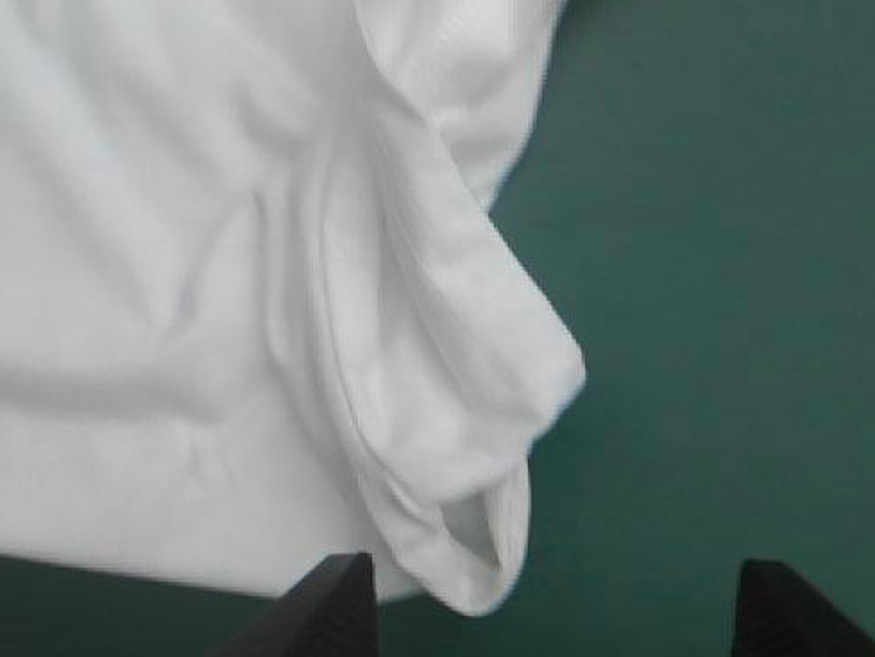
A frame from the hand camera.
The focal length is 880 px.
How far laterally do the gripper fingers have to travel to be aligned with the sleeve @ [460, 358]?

Left by 27mm

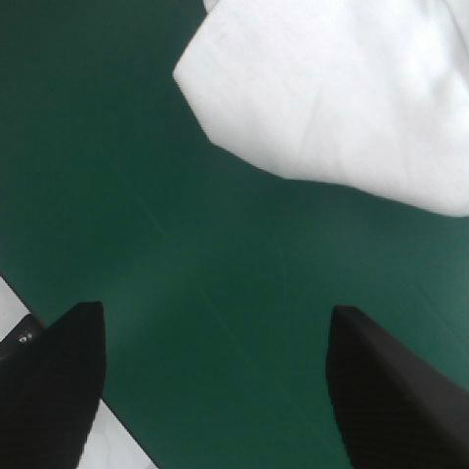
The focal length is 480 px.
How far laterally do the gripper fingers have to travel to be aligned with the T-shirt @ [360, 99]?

Right by 46mm

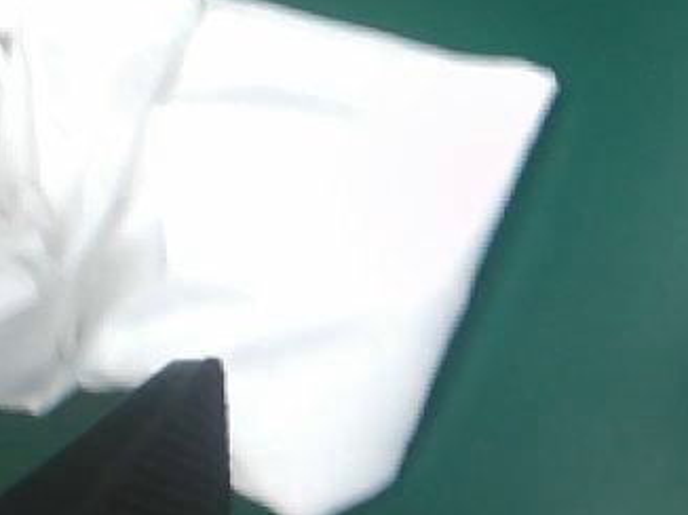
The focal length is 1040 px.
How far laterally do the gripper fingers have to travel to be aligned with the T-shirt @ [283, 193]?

Left by 63mm

